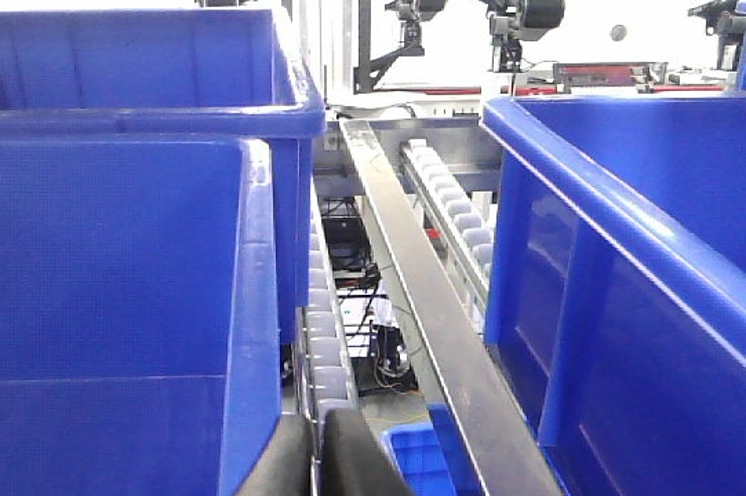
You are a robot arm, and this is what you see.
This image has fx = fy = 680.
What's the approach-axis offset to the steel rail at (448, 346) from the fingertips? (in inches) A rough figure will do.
~11 in
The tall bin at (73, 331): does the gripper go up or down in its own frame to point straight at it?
down
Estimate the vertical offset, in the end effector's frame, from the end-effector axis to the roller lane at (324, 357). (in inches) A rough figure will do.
down by 6 in
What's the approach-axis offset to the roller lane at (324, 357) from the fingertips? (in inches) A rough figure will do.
~13 in
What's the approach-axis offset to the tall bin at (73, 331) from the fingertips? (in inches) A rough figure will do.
~11 in
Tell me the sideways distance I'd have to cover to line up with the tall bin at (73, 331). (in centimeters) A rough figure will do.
left by 15 cm
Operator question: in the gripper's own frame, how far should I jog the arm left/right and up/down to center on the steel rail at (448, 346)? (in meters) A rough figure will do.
right by 0.09 m, down by 0.12 m
